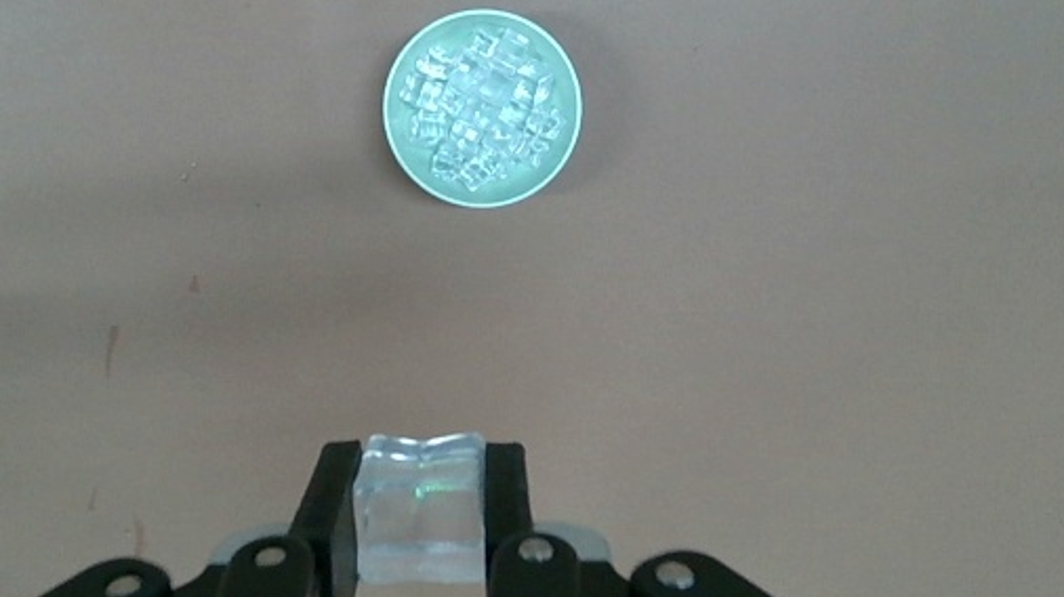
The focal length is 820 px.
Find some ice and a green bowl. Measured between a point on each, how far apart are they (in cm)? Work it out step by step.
Ice: at (417, 486), depth: about 15.1 cm
Green bowl: at (482, 101), depth: about 57.2 cm
Gap across the image: about 11.8 cm
Depth gap = 57.2 - 15.1 = 42.1 cm
Straight-line distance = sqrt(gap across the image^2 + depth gap^2) = sqrt(11.8^2 + 42.1^2) = 43.7 cm
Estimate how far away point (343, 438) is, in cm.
65.5
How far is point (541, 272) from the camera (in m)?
0.63
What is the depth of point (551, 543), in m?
0.12
